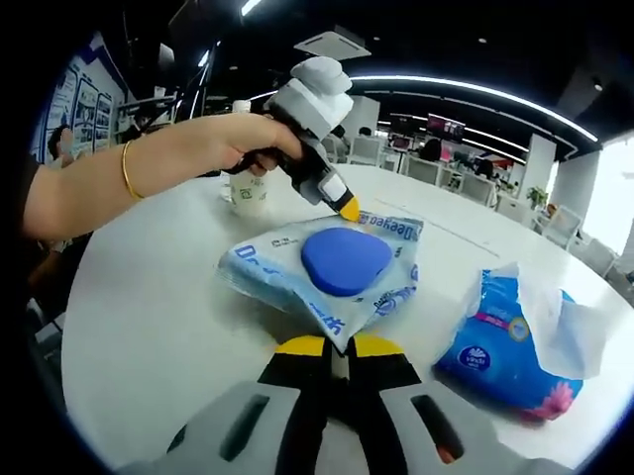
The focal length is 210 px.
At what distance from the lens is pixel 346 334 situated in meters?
0.110

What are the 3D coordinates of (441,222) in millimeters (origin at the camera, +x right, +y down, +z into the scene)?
(221, -39, 397)

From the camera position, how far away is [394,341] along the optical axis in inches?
5.35

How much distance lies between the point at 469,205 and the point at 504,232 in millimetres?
242

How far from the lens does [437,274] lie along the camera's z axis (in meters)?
0.223

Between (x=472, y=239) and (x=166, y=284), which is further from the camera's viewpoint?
(x=472, y=239)

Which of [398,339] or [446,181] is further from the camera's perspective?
[446,181]

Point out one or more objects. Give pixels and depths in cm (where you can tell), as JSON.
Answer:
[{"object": "blue tissue pack", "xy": [515, 341]}, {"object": "pale cup", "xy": [248, 193], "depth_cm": 26.9}, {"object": "flat blue-and-white wipes pack", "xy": [337, 269]}]

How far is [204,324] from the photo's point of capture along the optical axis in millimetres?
120

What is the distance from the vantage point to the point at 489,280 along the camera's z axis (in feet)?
0.370

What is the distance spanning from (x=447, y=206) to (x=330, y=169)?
19.25 inches

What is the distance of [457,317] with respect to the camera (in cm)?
16.2

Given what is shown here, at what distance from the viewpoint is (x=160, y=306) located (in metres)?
0.119

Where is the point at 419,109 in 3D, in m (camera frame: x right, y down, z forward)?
(2.089, -3.261, 4.144)

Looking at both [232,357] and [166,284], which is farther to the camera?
[166,284]

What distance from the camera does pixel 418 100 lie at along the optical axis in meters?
4.030

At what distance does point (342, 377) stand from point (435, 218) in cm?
39.8

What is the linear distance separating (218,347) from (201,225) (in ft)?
0.652
